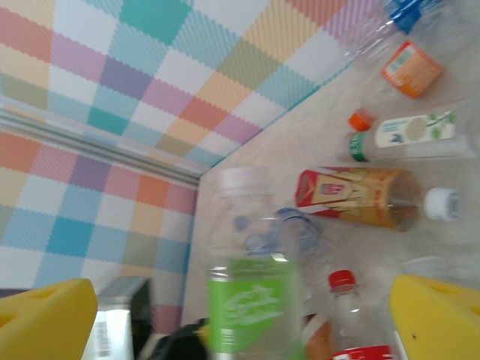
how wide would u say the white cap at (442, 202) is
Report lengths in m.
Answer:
About 0.031 meters
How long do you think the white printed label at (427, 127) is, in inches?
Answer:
About 3.0 inches
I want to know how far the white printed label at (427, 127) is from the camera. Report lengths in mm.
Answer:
About 277 millimeters
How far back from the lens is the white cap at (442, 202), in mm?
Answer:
About 260 millimeters
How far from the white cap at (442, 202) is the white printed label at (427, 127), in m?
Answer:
About 0.071 meters
